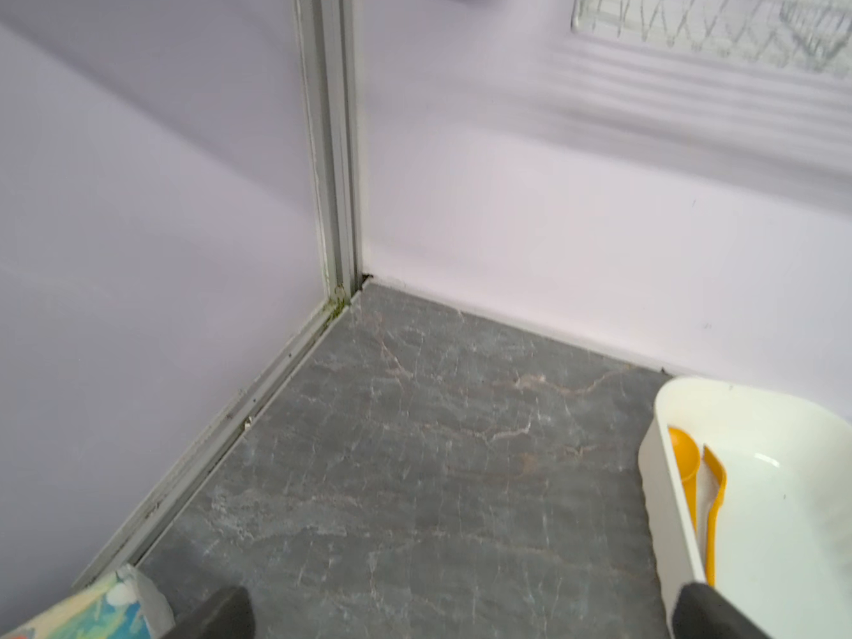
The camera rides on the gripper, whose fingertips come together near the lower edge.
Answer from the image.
Please estimate the fingertips' distance from the white tub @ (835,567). In centimetres, please.
36.1 centimetres.
